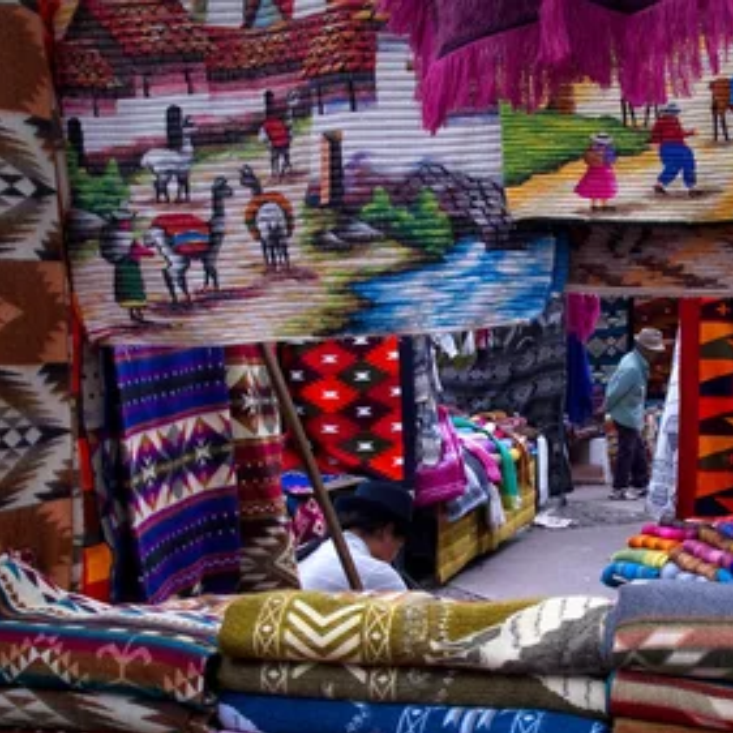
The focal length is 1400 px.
Where along the depth axis is the surface at (66,269), counting from the camera in m? Round it. Roughly 2.4 m.
What is the true 3D distance from the alpaca motif blanket at (421,629) to the surface at (66,269) in m? Round it. That's roughly 1.0 m.
what is distance of the alpaca motif blanket at (421,629) to the camera
In m, please. Round it. The depth is 1.9 m.
